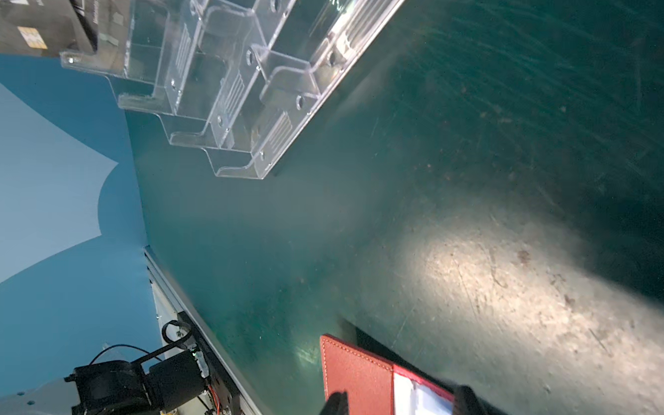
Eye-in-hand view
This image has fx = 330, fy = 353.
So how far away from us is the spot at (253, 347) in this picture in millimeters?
360 millimeters.

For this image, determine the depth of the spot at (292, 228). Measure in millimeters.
249 millimeters.

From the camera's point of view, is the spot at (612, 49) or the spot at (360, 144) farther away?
The spot at (360, 144).

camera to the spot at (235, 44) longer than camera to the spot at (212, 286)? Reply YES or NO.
NO.

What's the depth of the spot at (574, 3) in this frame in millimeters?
93 millimeters.

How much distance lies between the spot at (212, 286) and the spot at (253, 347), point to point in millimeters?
105 millimeters.

